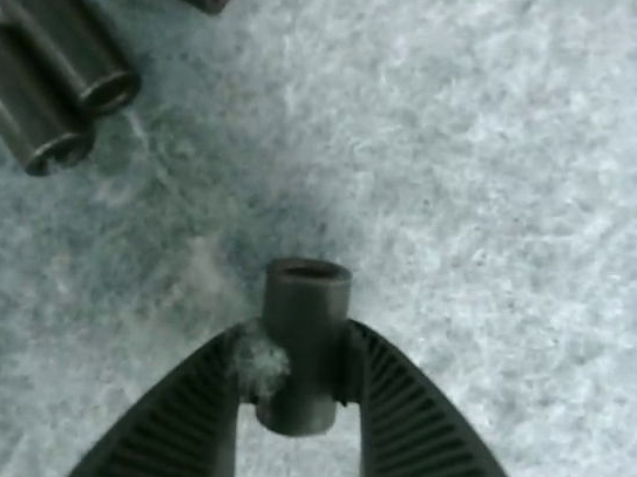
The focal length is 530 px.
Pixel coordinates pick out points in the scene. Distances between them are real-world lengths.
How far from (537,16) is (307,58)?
64 mm

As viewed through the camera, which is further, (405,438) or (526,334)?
(526,334)

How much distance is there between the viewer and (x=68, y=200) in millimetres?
139

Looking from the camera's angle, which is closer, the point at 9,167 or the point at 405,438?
the point at 405,438

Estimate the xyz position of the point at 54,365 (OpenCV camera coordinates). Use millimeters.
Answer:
(-68, 33, 138)

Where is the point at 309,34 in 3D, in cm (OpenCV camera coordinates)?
(-0.3, -5.5, 14.2)

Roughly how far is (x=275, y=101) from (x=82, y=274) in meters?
0.068

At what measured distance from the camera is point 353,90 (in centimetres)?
14.2

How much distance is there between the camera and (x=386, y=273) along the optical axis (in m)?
0.141

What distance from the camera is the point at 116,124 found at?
0.460 ft

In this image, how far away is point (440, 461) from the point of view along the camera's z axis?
8.4 centimetres

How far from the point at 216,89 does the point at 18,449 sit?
0.350 ft

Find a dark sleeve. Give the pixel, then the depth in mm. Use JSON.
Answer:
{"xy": [306, 299], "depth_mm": 109}

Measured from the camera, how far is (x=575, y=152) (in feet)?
0.470

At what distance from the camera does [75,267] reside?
13.9cm

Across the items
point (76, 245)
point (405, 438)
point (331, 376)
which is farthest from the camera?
point (76, 245)

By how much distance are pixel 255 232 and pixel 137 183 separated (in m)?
0.033

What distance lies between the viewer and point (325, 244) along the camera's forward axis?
14.1 cm
